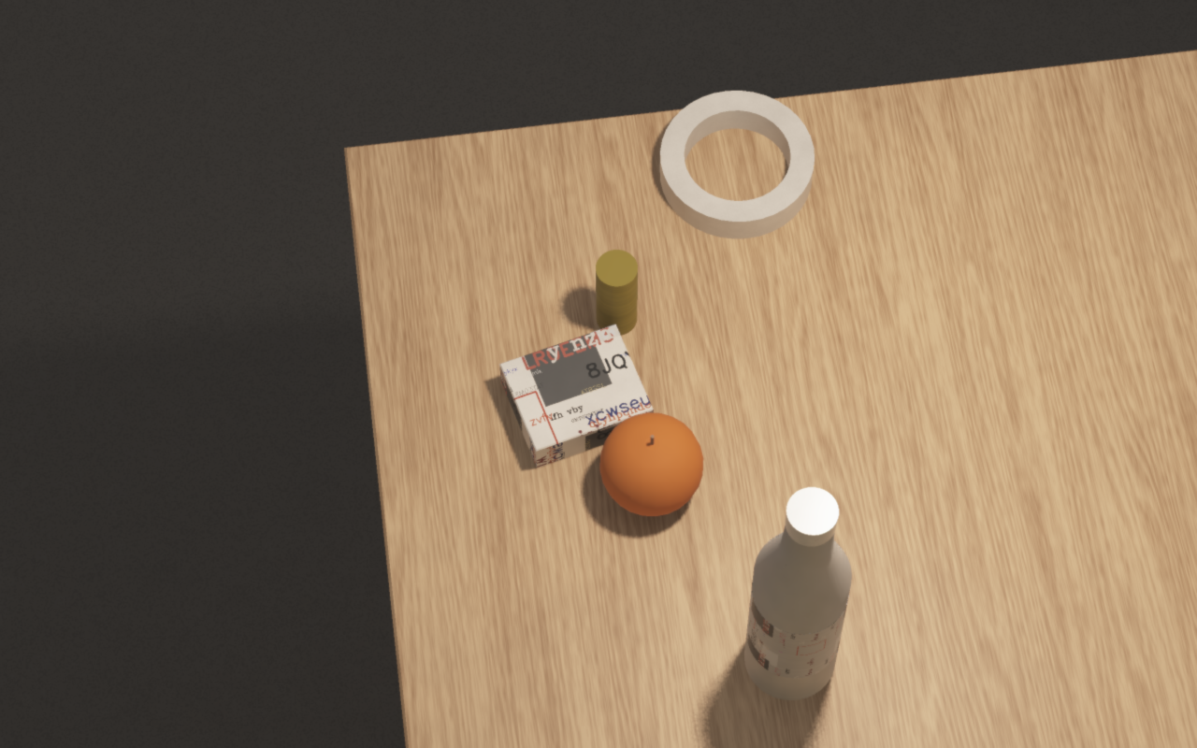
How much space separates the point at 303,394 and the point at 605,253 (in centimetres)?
102.2

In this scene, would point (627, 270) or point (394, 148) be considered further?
point (394, 148)

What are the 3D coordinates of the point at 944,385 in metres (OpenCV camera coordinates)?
(0.238, 0.008, 1.838)

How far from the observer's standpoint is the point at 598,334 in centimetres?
182.7

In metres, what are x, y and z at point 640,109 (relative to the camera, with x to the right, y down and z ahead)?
(0.046, -0.291, 2.933)

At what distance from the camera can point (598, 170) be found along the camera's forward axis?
1.92 meters

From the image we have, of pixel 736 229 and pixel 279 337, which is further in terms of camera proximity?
pixel 279 337

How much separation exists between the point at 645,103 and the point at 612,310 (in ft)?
3.74

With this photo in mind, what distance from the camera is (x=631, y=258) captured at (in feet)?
5.92

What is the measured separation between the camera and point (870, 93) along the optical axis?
1.95m

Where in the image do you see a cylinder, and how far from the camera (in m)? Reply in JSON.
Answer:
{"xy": [616, 291], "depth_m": 1.801}

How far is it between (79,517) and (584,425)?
105.9cm

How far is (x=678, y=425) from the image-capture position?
176.3cm

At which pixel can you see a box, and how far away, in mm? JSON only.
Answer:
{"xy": [573, 394], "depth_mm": 1806}

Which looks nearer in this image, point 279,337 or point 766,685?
point 766,685

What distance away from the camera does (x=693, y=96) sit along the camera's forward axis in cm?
294.1

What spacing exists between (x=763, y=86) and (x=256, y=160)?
1.849ft

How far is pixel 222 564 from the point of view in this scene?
2.69 m

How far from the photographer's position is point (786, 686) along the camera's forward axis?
1712 millimetres
